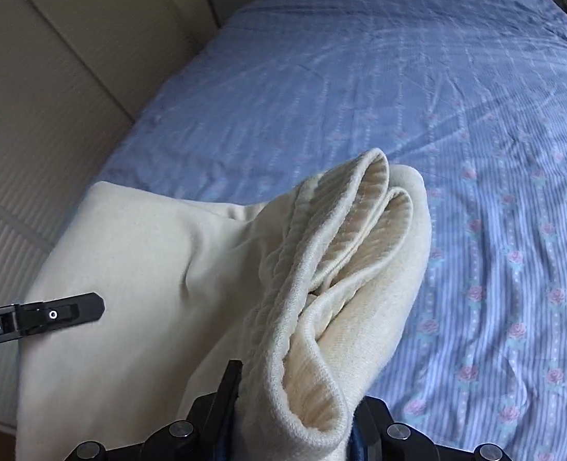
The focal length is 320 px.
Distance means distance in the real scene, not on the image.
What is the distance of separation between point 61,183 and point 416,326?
1.642 meters

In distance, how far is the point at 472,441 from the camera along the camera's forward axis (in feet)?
0.671

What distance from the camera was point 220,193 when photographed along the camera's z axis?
541 mm

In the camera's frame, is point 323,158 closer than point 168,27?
Yes

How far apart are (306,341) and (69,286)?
0.181 metres

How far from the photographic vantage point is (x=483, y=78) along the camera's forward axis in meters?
0.475

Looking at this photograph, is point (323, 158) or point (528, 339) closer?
point (528, 339)

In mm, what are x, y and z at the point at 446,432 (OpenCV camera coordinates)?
(153, 179, 221)

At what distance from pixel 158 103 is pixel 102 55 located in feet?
2.929

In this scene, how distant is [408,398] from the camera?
25.9cm

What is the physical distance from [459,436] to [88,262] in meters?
0.345

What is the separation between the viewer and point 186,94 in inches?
37.87

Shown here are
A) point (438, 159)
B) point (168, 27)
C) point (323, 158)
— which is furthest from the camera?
point (168, 27)

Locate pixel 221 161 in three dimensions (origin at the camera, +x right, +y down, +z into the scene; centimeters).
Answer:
(-11.9, -13.7, 60.4)

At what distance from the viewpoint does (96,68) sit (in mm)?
1411

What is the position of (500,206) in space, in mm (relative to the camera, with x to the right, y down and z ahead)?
(265, -40, 327)

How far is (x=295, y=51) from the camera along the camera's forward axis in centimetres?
81.4

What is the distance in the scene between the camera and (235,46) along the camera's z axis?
110.1cm

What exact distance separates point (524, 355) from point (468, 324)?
7.1 cm

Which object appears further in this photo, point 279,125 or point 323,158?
point 279,125

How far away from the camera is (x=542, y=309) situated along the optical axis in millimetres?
239

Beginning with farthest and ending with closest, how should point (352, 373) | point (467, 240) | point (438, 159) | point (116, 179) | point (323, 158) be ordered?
point (116, 179) → point (323, 158) → point (438, 159) → point (467, 240) → point (352, 373)

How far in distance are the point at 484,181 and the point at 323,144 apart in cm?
25.8
